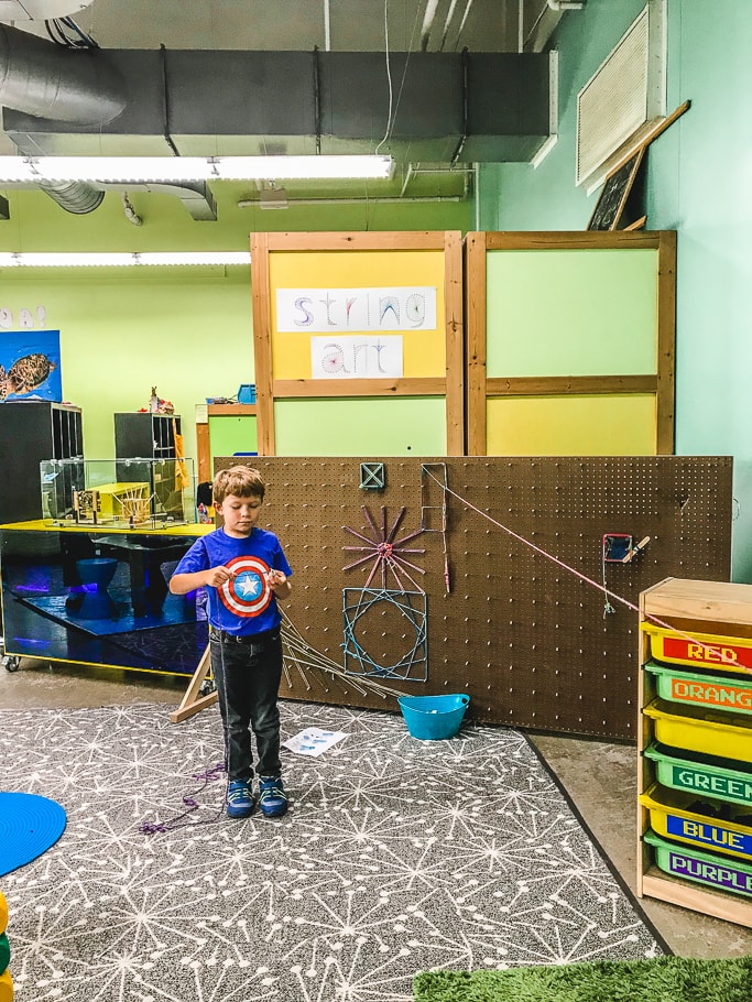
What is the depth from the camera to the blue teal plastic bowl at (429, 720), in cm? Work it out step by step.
Edges: (397, 702), (470, 699)
Real size across the line of sight ≈ 34.4 cm
Size in pixels = sqrt((470 - 397)^2 + (702 - 699)^2) = 73 px
Focal length ≈ 690 px
Depth = focal length * real size / size in pixels = 690 * 34.4 / 73 = 325.2 cm
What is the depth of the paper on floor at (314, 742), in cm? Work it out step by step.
Edges: (281, 745), (347, 734)
Real size across the line of sight ≈ 31.9 cm
Size in pixels = sqrt((347 - 281)^2 + (745 - 734)^2) = 67 px
Depth = focal length * real size / size in pixels = 690 * 31.9 / 67 = 328.5 cm
